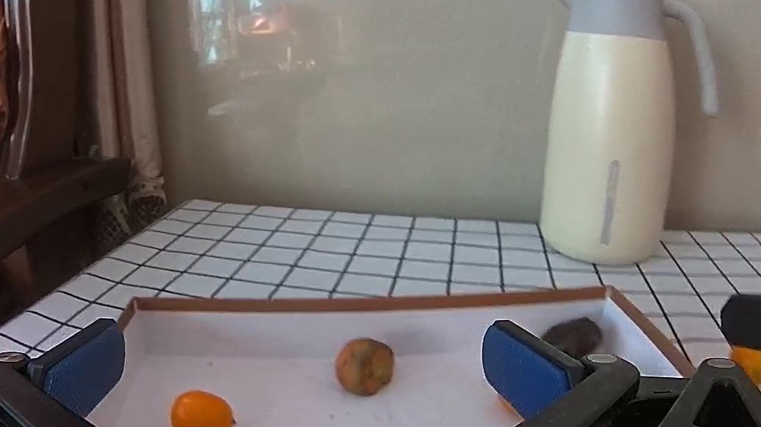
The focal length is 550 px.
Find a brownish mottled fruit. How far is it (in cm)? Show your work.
Pixel: (363, 365)
Edge pixels: (335, 366), (394, 366)
Span in pixels = 394 − 335 = 59 px
Real span ≈ 3.6 cm
Depth = focal length × real span / span in pixels = 550 × 3.6 / 59 = 33.6 cm
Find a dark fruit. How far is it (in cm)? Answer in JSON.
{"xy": [573, 334], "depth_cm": 31.8}
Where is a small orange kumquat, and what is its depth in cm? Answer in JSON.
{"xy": [200, 417], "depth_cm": 27.1}
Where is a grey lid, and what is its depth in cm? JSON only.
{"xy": [617, 8], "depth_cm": 41.6}
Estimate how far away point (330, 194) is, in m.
0.694
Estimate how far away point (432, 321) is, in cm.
34.8
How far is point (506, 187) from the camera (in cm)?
62.3
